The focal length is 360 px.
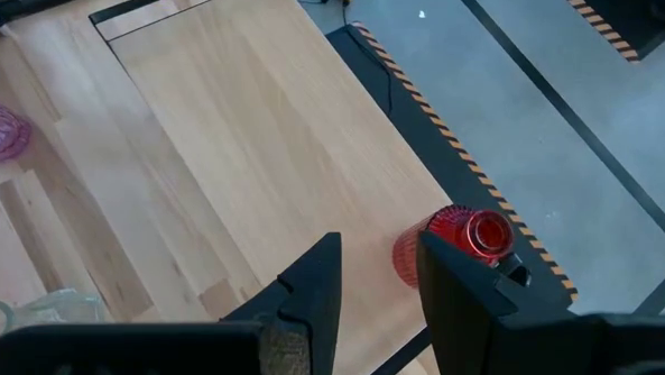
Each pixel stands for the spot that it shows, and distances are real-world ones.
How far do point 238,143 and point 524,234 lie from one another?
4.595ft

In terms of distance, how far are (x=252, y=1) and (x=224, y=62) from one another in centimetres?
8.5

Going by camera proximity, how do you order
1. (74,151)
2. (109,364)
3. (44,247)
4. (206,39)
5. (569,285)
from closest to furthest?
(109,364) → (206,39) → (44,247) → (74,151) → (569,285)

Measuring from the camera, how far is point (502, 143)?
1.555 metres

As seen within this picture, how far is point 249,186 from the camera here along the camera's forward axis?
341 millimetres

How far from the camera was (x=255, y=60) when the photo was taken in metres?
0.382

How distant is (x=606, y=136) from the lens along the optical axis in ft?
5.352

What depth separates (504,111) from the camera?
5.267 ft

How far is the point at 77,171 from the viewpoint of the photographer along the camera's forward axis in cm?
47.0

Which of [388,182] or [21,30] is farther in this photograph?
[21,30]

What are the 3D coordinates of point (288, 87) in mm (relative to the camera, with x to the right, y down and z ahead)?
(-45, -104, 378)

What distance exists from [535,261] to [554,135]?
602 mm

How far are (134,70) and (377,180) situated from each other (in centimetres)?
26.4

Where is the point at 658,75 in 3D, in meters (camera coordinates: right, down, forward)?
(1.695, -0.580, 1.791)

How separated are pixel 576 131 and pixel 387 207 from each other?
1.689 meters

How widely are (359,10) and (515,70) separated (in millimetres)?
794

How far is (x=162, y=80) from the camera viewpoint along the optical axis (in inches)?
14.28

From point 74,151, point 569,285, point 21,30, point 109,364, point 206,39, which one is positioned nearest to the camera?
point 109,364

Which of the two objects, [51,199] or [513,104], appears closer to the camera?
[51,199]

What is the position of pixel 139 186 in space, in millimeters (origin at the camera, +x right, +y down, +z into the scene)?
(-248, -1, 474)

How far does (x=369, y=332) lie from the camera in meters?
0.314

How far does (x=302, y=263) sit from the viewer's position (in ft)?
0.272

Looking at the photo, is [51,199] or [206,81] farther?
[51,199]
